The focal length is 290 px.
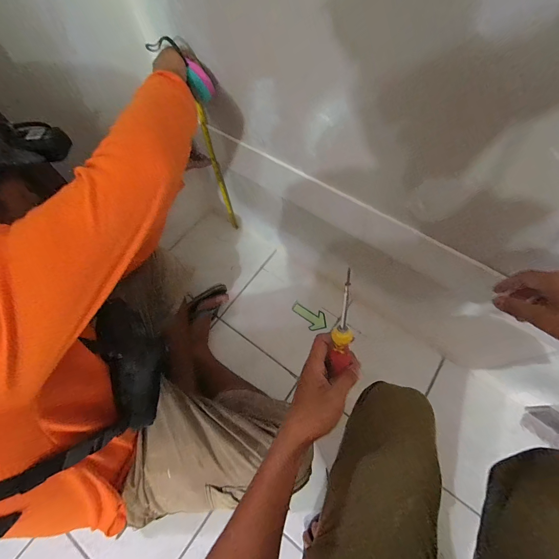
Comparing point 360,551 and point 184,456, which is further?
point 184,456

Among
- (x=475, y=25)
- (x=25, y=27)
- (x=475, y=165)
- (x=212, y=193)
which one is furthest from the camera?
(x=212, y=193)

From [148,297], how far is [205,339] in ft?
0.65

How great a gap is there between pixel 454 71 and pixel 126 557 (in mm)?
1099

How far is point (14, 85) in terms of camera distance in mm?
442

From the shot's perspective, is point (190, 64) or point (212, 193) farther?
point (212, 193)

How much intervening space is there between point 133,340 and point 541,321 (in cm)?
72.1

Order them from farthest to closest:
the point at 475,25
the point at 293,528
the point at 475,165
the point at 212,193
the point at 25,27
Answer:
the point at 212,193 → the point at 293,528 → the point at 25,27 → the point at 475,165 → the point at 475,25

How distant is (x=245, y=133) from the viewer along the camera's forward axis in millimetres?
604

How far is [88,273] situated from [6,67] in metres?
0.39

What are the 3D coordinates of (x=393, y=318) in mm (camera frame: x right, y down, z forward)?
(326, 111, 822)

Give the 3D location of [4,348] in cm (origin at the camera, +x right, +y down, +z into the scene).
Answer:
(-25.9, 6.5, 27.0)

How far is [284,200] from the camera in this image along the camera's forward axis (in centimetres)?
71.3

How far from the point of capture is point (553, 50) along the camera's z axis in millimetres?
268

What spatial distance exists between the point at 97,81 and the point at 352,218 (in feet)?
1.84

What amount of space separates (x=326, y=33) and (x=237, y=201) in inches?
21.93

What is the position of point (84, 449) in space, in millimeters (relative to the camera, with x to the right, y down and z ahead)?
(-288, 251, 423)

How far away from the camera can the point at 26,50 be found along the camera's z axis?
44.8 centimetres

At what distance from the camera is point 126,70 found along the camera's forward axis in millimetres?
571

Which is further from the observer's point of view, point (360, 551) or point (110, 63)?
point (110, 63)

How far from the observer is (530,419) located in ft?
2.43

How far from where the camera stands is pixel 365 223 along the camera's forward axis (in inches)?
23.34

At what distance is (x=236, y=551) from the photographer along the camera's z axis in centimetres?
29.7
